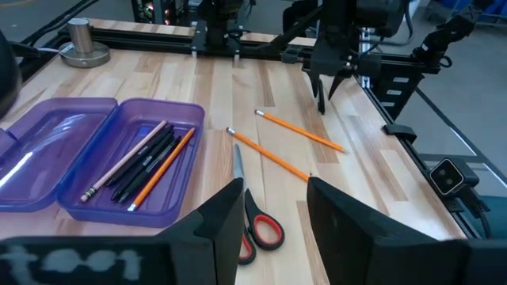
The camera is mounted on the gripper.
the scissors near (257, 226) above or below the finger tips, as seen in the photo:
below
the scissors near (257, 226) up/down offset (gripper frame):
15.1 cm down
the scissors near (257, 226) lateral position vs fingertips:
0.7 cm left
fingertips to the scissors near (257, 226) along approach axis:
17.2 cm
